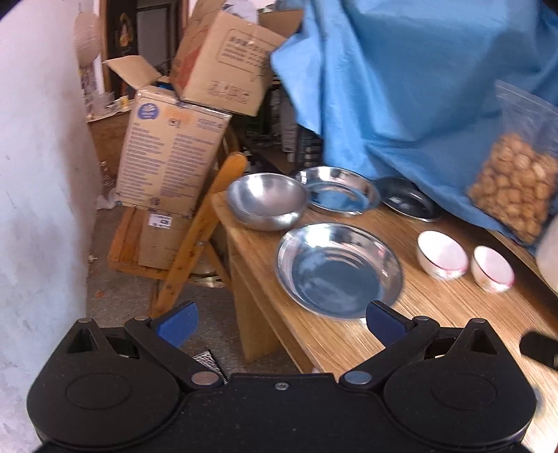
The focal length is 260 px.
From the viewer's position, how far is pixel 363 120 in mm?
517

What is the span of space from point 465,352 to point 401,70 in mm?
538

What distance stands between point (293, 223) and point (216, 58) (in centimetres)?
35.6

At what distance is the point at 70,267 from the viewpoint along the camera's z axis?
3.120 feet

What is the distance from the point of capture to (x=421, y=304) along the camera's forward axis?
0.303m

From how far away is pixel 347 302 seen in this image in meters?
0.286

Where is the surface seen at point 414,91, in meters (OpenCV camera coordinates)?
(0.267, -0.302, 0.414)

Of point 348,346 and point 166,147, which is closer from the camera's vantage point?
point 348,346

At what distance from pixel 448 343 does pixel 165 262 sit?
2.599 ft

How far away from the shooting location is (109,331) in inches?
3.13

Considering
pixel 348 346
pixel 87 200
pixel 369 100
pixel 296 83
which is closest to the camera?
pixel 348 346

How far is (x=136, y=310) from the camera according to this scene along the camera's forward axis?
41.83 inches

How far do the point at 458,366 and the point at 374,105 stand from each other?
55.9cm

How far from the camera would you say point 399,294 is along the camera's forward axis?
0.896 feet

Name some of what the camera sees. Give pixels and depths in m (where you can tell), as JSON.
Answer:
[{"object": "wooden chair", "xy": [195, 237], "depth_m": 0.655}, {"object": "wooden table", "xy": [436, 314]}, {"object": "deep steel bowl", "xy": [267, 200], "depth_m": 0.419}]

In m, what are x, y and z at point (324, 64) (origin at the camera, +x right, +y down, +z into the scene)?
(0.083, -0.350, 0.426)

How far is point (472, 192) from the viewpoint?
0.381 meters

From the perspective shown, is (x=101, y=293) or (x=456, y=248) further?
(x=101, y=293)
